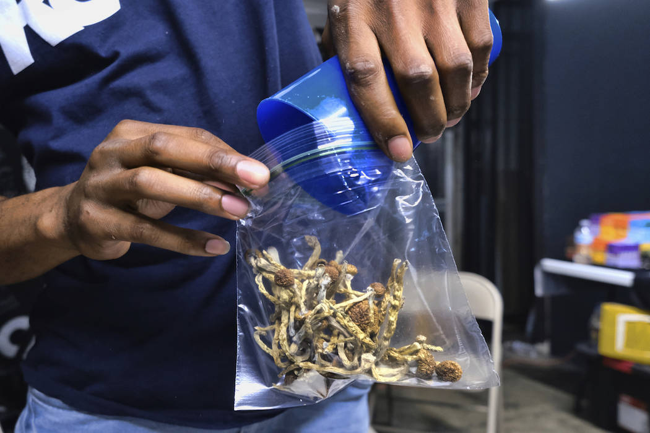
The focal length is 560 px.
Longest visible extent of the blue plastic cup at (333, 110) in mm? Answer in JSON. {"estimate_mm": 157}
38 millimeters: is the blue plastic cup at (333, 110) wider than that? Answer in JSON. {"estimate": true}
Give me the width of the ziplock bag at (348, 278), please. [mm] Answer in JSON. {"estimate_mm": 179}
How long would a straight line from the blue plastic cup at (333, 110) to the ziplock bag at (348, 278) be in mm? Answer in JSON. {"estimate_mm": 116}
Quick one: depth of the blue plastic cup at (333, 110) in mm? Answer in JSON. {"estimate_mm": 338}
